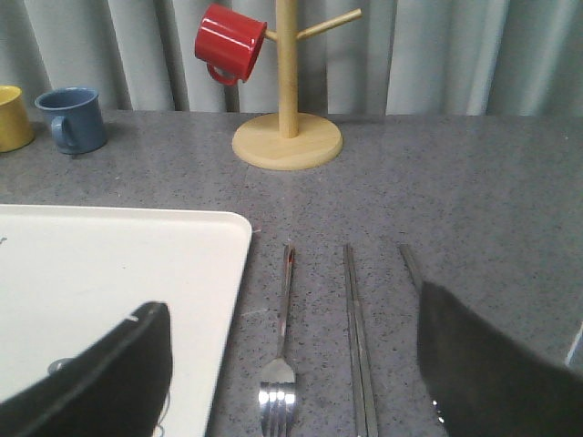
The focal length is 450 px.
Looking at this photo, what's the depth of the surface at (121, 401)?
Maybe 9 centimeters.
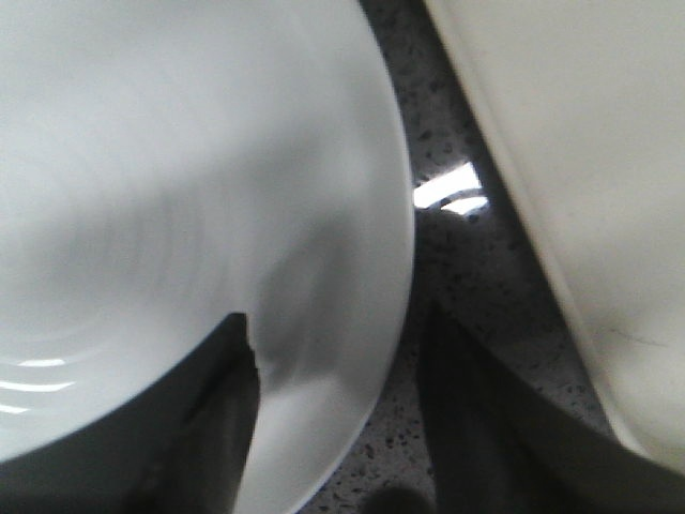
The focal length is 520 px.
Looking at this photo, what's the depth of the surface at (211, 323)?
Maybe 13 centimeters.
